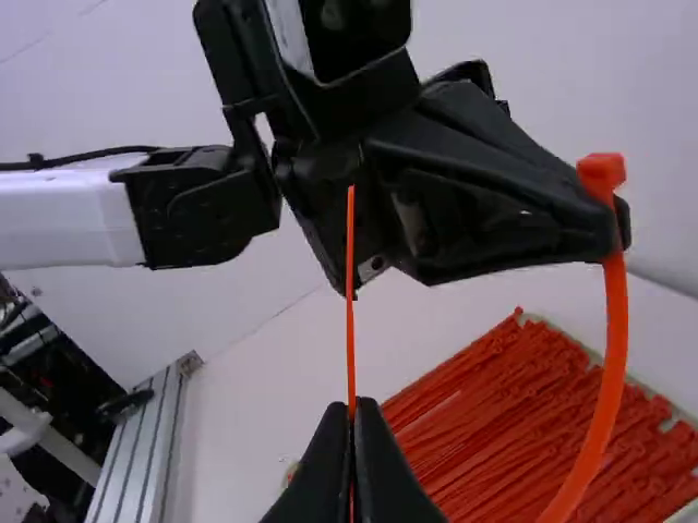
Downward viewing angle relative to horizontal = 24 deg
